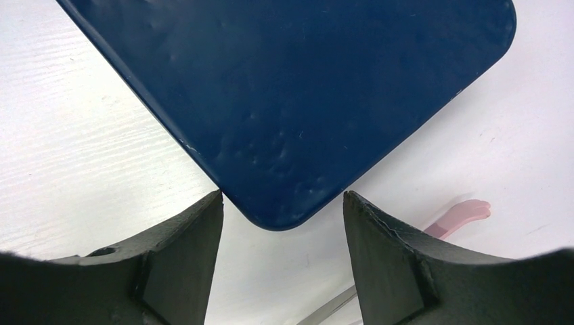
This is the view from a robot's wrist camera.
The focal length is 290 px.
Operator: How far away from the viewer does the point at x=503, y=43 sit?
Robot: approx. 158 mm
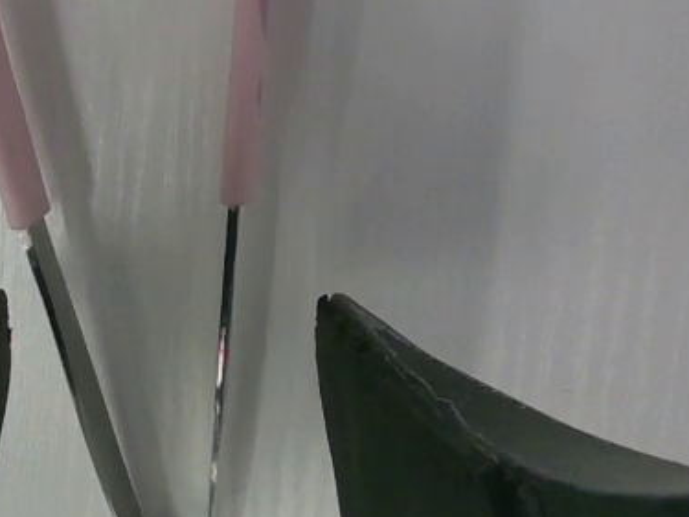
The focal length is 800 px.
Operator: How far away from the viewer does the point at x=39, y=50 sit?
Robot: approx. 147 mm
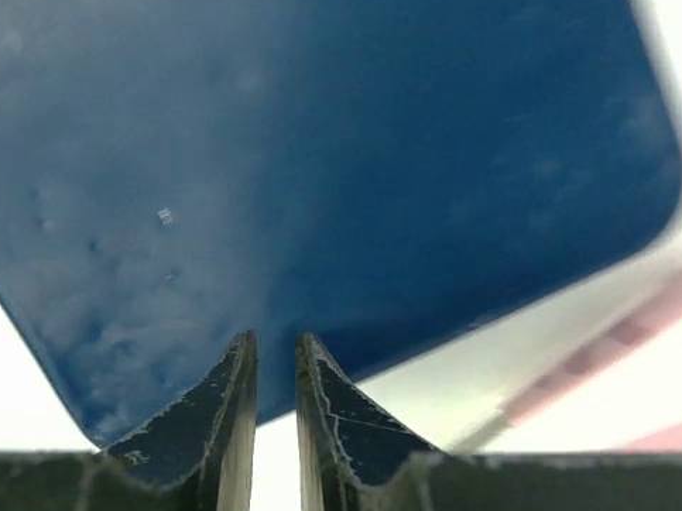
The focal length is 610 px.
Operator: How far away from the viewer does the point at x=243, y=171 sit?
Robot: approx. 156 mm
